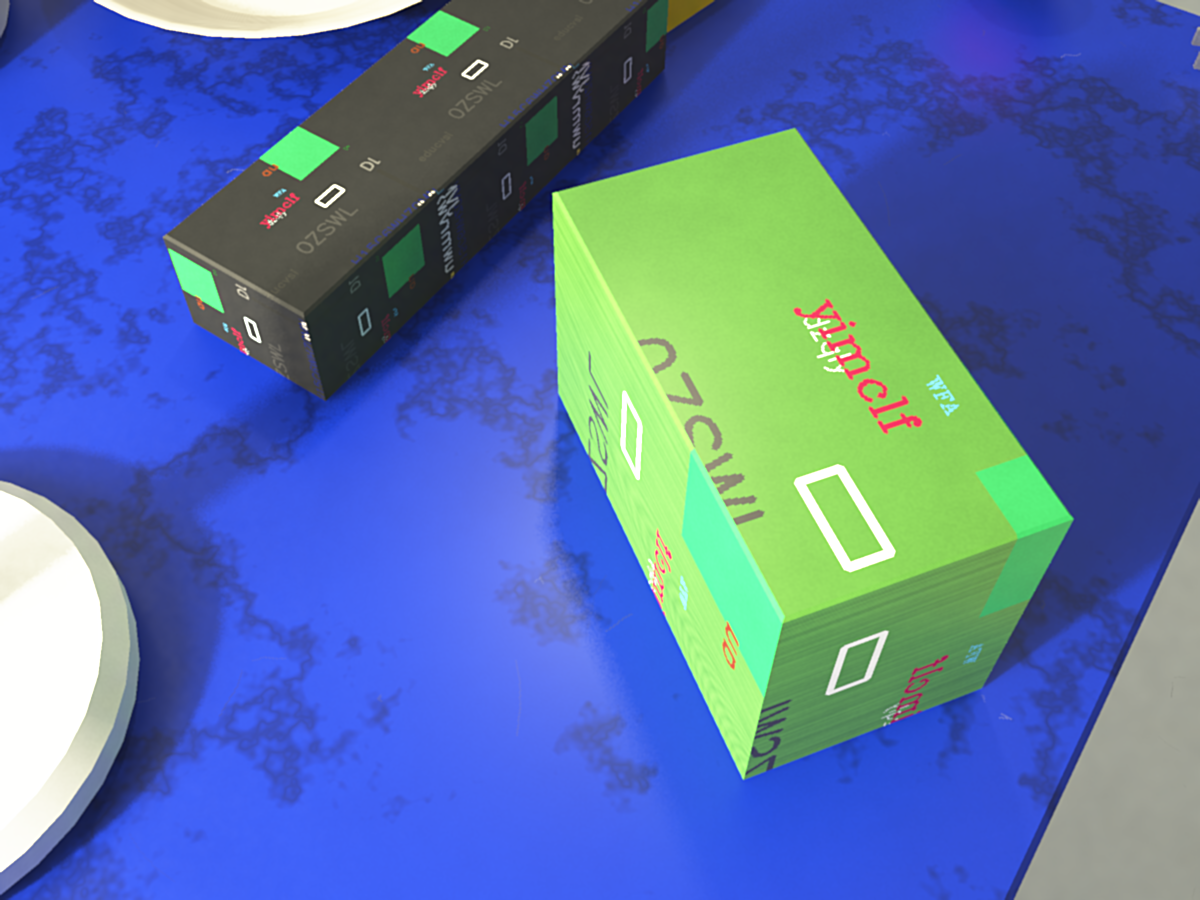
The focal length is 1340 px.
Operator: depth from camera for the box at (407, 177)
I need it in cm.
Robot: Estimated at 37.2 centimeters.
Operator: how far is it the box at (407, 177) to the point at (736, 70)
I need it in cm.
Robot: About 14.1 centimeters, straight-line.
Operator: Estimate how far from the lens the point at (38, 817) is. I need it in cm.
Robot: About 28.7 centimeters.
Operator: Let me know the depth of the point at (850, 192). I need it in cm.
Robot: I'd estimate 42.1 centimeters.
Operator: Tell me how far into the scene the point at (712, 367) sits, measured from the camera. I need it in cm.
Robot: 28.1 centimeters, roughly.
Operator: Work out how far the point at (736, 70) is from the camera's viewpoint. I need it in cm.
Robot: Approximately 45.5 centimeters.
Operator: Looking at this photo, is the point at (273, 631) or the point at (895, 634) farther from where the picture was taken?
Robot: It would be the point at (273, 631).
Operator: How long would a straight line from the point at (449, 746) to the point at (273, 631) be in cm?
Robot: Looks like 5.4 centimeters.
